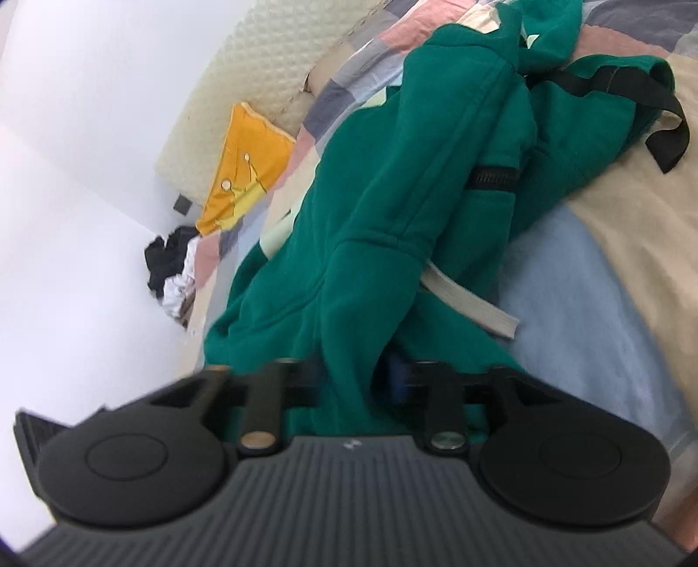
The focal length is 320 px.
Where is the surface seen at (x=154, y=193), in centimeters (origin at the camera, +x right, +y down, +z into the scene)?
(-107.6, -41.5, 146.5)

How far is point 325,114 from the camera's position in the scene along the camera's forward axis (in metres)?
0.80

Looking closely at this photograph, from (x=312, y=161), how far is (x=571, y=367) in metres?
0.76

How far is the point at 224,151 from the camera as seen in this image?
112.3cm

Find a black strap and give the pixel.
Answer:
[633, 93]

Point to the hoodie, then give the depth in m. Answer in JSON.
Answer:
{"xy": [393, 196], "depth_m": 0.130}

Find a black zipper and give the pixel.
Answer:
(493, 178)

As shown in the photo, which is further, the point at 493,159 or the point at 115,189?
the point at 115,189

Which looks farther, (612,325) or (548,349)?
(548,349)

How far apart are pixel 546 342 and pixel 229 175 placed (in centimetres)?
122.1

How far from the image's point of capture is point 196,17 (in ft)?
2.84

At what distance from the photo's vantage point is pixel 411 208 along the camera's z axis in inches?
5.09

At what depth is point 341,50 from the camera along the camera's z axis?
864 millimetres

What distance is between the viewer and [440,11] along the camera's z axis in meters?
0.56

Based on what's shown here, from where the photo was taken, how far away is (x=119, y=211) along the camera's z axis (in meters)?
1.50

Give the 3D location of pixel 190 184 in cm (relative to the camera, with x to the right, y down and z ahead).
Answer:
(-76.2, -40.2, 133.1)

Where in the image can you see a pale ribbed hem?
[471,305]

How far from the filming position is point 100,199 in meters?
1.43

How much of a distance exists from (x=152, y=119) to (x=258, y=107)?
1.938 ft

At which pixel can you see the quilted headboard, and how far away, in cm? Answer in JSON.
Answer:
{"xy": [270, 78], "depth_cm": 100.4}

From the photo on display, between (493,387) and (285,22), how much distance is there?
48.33 inches

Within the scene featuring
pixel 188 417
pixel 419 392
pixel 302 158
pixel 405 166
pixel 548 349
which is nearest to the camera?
pixel 188 417
